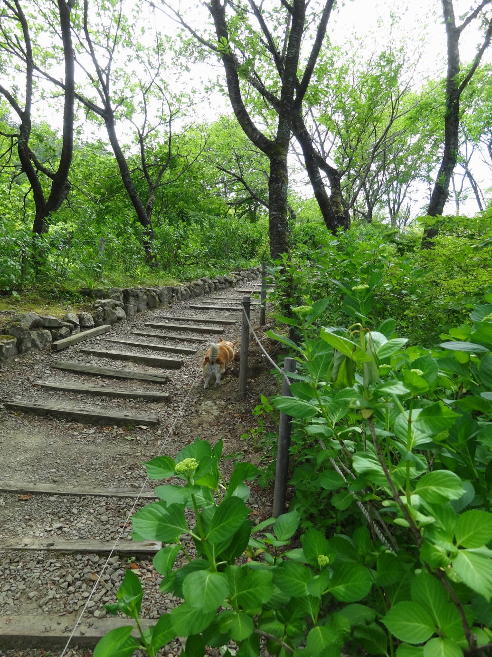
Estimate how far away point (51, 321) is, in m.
5.344
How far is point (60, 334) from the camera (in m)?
5.457
